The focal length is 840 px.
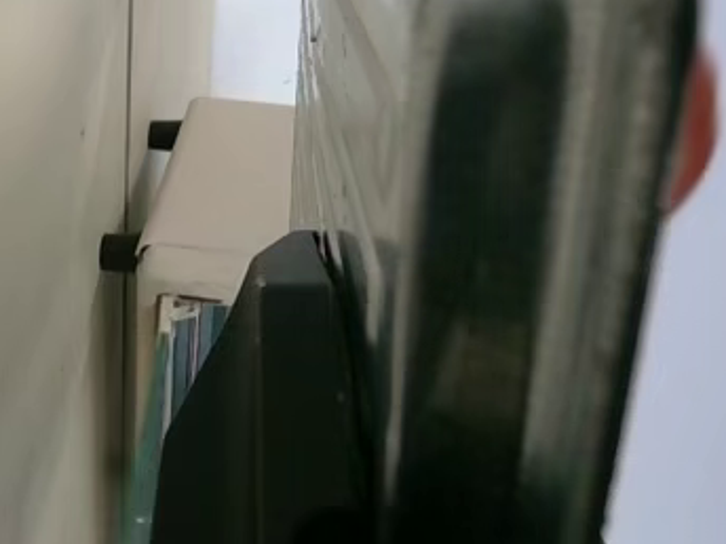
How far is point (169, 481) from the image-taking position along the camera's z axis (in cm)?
6.3

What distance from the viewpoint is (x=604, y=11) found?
5.4 centimetres

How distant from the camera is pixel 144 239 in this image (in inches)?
12.62

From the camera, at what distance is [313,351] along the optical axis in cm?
6.8

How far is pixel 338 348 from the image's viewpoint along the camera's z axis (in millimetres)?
68
